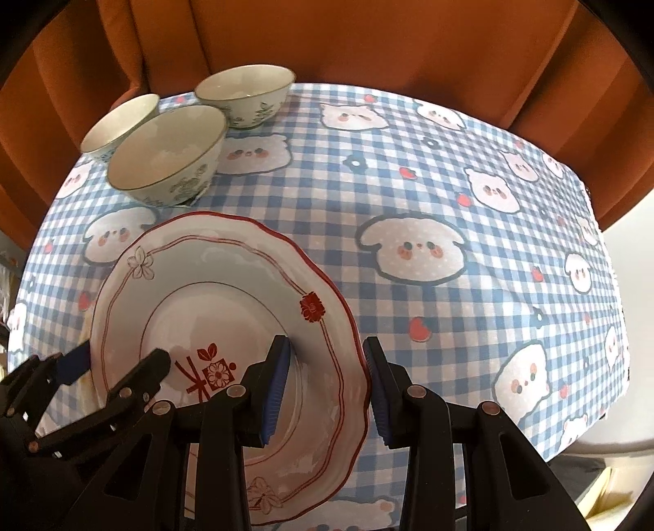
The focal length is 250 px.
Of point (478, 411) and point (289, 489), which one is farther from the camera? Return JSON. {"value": "point (289, 489)"}
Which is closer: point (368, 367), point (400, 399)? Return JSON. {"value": "point (400, 399)"}
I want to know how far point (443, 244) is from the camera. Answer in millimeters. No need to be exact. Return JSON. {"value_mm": 238}
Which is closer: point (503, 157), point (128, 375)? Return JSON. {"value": "point (128, 375)"}
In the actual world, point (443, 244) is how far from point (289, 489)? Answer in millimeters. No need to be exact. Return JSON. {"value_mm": 246}
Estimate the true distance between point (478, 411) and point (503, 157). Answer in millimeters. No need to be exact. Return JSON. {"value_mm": 472}
